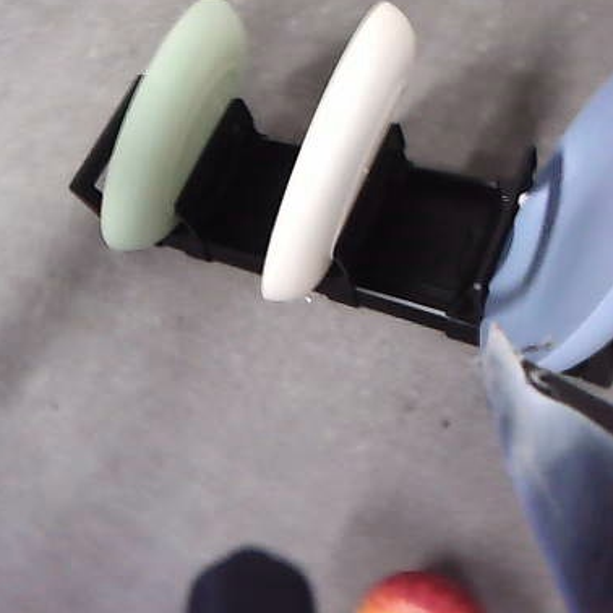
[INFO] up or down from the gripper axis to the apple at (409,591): down
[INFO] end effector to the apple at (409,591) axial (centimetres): 16.2
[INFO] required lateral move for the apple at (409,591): right
